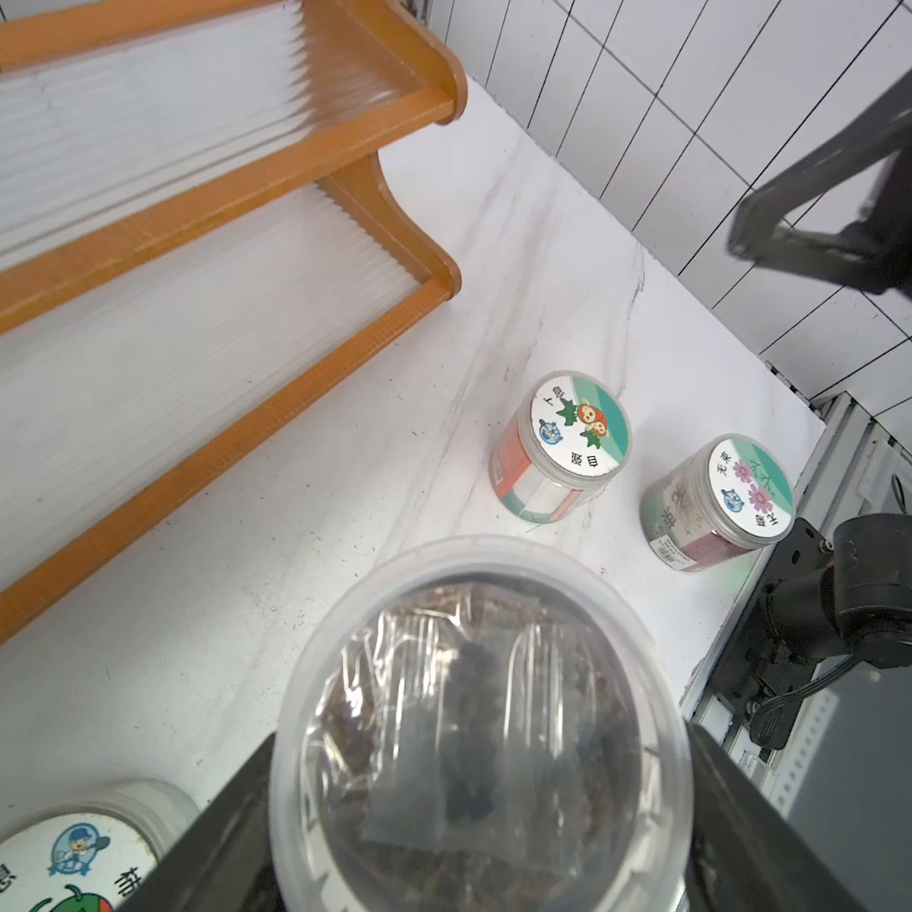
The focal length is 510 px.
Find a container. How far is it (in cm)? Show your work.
Pixel: (560, 451)
Edges: (503, 503), (610, 392)
Span in the image = √((610 − 503)² + (503 − 392)²) = 154 px
Real span ≈ 11.0 cm
Depth = focal length × real span ÷ span in the image = 510 × 11.0 ÷ 154 = 36.4 cm
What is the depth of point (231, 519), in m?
0.339
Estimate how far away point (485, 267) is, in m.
0.498
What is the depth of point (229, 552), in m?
0.331
